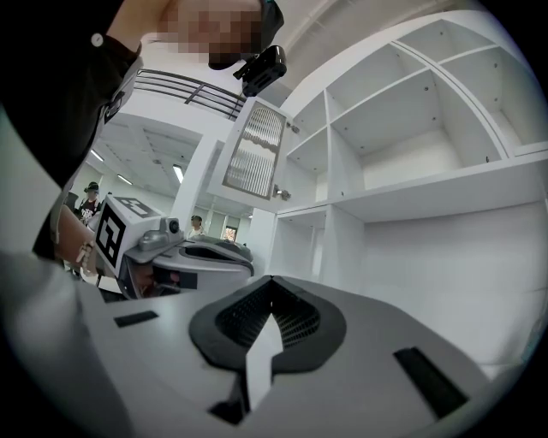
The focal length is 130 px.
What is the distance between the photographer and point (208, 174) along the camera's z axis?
283.6 cm

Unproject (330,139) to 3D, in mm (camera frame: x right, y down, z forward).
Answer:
(194, -256, 389)

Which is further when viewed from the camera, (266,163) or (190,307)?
(266,163)

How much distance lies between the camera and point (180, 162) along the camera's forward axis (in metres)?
2.525

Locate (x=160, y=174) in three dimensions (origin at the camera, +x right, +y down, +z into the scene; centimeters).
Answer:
(-374.5, -125.0, 332.4)

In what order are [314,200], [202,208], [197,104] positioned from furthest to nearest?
[202,208] > [197,104] > [314,200]

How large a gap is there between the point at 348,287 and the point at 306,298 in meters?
0.408

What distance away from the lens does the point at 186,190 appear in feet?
4.414

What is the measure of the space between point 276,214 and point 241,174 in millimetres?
229

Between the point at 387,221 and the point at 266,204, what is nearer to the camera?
the point at 387,221

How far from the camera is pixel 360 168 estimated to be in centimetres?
48.5

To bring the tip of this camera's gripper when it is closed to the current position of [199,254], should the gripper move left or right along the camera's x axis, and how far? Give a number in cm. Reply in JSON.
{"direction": "left", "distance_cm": 9.5}

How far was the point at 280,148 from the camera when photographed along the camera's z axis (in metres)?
0.634

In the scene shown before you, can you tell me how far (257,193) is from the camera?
0.540m

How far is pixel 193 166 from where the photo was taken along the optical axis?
55.34 inches

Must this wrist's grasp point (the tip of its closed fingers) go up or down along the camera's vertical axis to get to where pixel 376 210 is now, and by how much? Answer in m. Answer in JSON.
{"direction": "up", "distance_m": 0.059}

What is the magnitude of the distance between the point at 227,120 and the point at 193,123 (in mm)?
502

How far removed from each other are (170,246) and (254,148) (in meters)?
0.552

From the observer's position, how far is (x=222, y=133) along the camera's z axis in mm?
1622

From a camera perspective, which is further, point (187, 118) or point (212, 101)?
point (212, 101)

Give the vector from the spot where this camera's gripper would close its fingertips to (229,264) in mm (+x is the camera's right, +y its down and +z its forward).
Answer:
(-41, 1, 19)

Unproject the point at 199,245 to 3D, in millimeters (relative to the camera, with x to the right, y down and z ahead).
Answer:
(-104, 46, 160)

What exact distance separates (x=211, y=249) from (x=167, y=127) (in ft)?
7.521

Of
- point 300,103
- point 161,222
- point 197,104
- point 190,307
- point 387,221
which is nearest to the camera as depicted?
point 190,307

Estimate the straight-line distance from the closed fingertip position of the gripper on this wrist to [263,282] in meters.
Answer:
0.015

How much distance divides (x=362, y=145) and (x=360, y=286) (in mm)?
571

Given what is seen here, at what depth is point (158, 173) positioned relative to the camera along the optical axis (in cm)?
322.3
